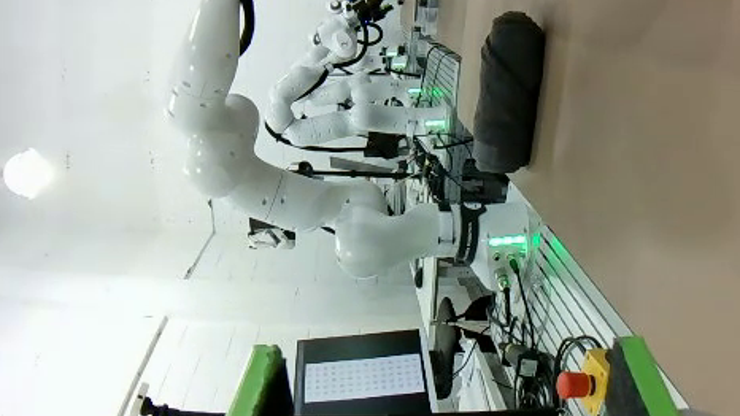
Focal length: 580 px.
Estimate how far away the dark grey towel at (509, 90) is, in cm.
76.9
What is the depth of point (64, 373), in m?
3.09
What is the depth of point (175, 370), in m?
3.40
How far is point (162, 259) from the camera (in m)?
4.61
